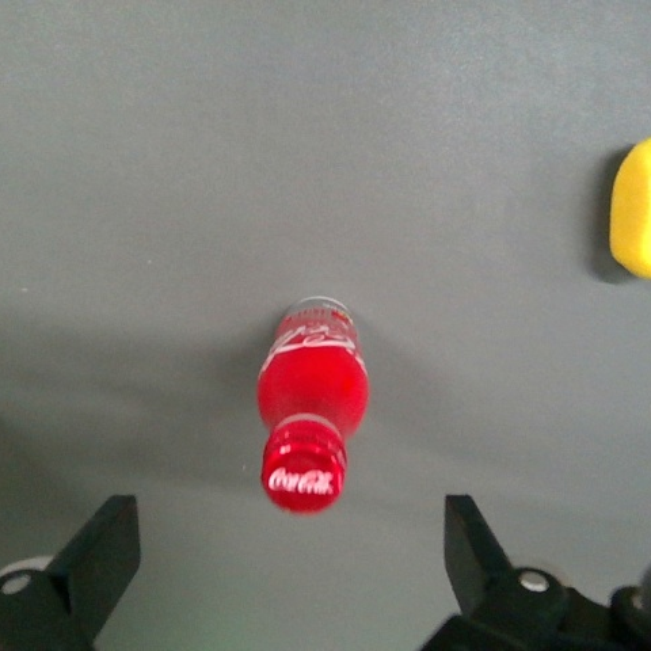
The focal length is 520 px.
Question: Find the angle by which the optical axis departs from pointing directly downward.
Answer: 12°.

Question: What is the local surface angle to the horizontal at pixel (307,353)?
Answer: 71°.

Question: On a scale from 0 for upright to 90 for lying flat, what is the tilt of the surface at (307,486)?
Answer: 86°.

